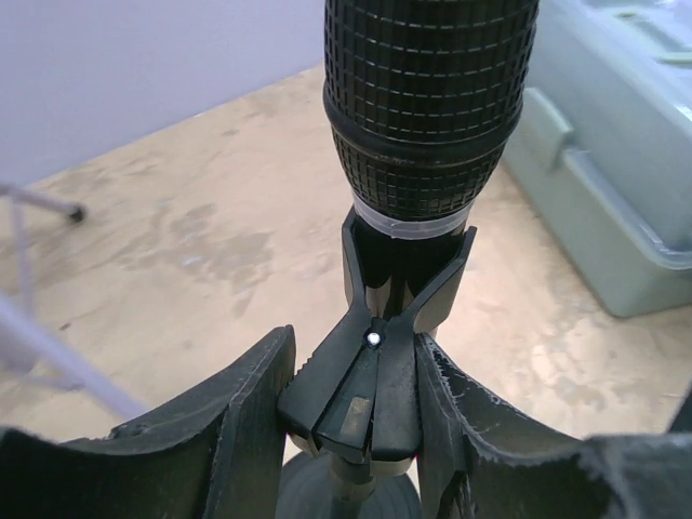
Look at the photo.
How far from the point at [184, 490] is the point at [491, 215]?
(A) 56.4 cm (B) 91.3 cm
A
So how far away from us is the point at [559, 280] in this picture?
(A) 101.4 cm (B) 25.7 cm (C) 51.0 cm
C
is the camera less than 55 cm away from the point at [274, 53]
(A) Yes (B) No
B
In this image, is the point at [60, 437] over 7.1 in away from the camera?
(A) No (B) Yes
B
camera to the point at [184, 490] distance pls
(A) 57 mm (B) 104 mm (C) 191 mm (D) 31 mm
A
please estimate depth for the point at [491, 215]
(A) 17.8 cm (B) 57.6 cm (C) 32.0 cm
B
